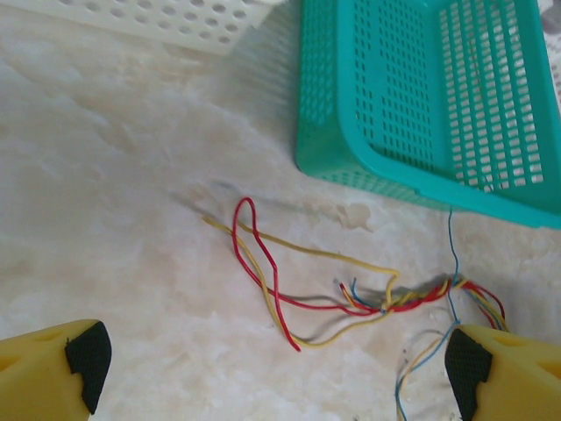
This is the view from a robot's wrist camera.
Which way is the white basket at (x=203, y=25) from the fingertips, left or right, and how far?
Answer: 5.3 cm to the left.
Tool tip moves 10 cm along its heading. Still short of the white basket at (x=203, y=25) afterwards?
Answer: Yes.
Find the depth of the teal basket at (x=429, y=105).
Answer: 40.3 cm.
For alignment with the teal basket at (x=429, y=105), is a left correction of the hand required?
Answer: No.
